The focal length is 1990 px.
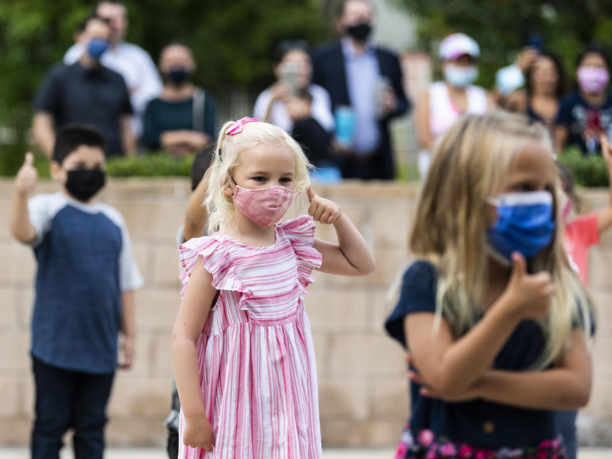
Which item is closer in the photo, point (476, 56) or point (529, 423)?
point (529, 423)

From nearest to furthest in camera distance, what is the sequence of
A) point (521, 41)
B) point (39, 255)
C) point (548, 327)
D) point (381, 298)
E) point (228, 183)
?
point (548, 327) → point (228, 183) → point (39, 255) → point (381, 298) → point (521, 41)

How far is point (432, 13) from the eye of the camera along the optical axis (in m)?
23.3

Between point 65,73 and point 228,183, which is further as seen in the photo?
point 65,73

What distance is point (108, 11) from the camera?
15.0m

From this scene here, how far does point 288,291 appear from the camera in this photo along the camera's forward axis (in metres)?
6.28

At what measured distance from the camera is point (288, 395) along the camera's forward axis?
6.14 meters

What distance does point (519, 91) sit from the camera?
1537cm

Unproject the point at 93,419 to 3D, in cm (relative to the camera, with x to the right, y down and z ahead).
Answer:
(-95, 85, 888)

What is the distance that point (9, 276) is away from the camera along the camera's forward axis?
1189 centimetres

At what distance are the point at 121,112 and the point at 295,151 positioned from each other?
763cm

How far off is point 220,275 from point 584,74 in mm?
8053

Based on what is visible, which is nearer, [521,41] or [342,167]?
[342,167]

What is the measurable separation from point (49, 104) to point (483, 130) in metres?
8.88

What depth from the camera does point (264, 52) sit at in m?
39.0

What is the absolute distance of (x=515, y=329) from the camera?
4637mm

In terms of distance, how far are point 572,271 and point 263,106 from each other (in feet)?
28.3

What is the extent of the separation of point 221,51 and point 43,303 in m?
29.3

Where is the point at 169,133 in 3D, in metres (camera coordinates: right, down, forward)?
(-0.93, -0.66, 13.63)

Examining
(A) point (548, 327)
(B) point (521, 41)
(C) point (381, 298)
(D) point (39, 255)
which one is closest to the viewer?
(A) point (548, 327)

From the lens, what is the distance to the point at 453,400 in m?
4.50

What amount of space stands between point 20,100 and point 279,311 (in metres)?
28.3

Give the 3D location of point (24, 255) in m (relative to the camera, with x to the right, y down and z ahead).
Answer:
(-1.68, 0.16, 11.89)
